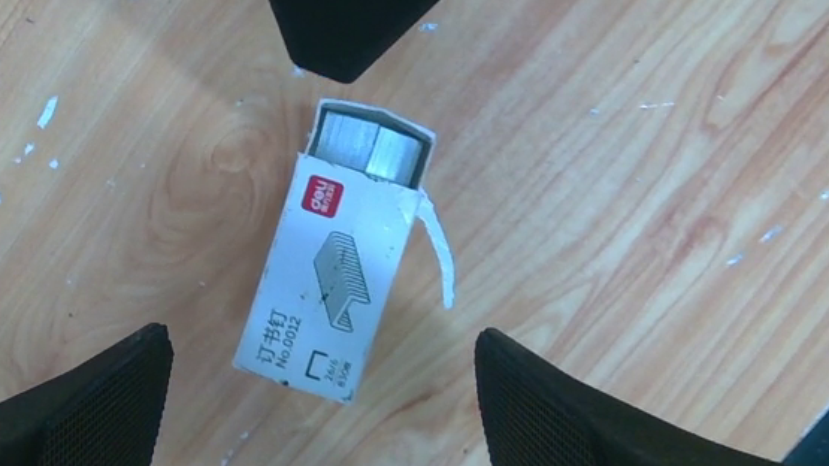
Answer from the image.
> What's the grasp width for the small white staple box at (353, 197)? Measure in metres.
0.030 m
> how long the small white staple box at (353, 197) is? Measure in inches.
2.8 in
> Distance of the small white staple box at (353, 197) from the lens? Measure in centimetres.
15.1 cm
